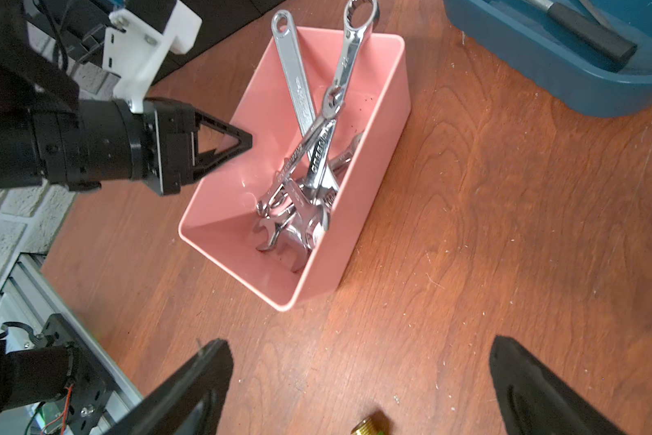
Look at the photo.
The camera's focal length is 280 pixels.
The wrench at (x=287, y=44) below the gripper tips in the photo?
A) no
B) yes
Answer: A) no
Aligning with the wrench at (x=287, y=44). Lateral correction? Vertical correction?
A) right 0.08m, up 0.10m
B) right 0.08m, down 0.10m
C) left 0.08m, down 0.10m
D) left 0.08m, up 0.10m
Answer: D) left 0.08m, up 0.10m
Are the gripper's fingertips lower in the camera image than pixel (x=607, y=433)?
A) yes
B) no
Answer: B) no
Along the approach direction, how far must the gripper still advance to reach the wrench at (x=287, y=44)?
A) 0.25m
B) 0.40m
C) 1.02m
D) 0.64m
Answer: A) 0.25m
